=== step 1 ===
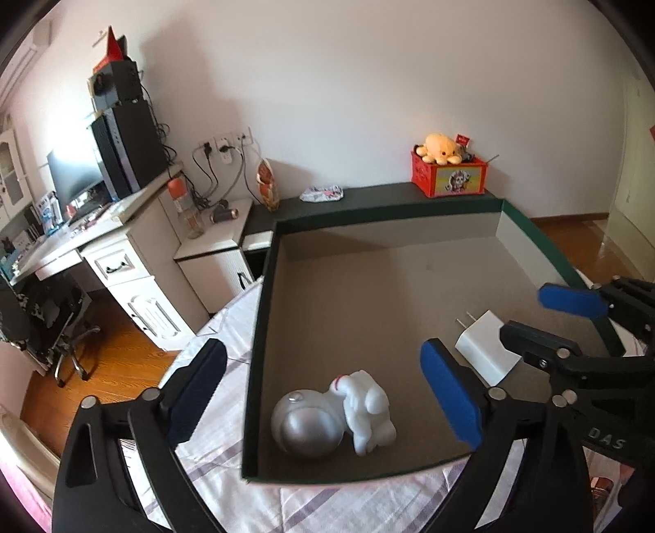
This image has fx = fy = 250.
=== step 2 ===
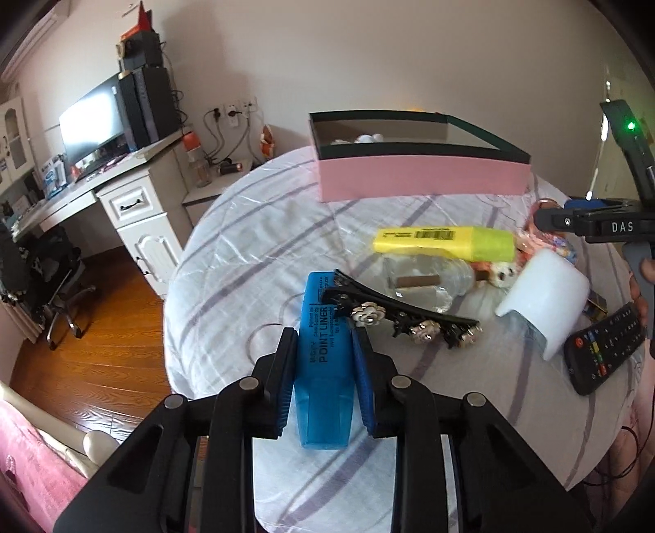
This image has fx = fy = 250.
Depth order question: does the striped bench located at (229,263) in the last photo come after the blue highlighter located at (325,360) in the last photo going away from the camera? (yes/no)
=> Yes
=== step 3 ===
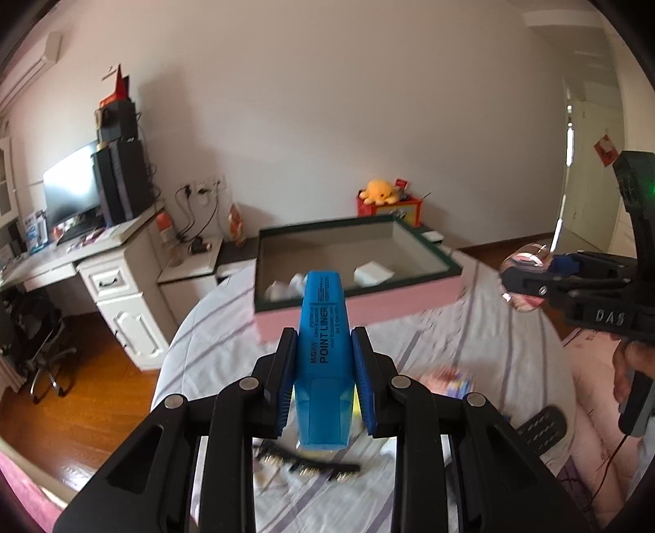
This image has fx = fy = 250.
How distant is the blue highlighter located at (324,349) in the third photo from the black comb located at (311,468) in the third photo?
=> 0.135 m
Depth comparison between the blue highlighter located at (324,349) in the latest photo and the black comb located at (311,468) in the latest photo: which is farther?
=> The black comb
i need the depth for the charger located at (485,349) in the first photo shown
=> 0.147 m
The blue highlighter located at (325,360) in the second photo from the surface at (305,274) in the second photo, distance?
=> 0.080 m
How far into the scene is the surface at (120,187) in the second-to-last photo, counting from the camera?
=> 0.699 m
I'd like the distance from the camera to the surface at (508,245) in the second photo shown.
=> 0.130 m
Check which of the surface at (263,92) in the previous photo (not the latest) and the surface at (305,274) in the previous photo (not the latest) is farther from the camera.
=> The surface at (263,92) in the previous photo (not the latest)
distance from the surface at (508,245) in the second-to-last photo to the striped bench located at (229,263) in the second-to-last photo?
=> 0.200 m
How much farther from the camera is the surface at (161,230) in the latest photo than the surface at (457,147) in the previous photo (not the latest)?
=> 0.755 m
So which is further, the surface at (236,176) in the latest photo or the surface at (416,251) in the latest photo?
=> The surface at (236,176) in the latest photo
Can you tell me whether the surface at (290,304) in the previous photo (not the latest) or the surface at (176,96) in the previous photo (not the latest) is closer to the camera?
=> The surface at (290,304) in the previous photo (not the latest)
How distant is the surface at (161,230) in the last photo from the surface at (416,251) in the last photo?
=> 1.058 m
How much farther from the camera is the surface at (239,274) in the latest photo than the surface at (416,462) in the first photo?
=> 0.320 m
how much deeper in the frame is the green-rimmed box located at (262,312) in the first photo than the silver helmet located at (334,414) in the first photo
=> 0.052 m
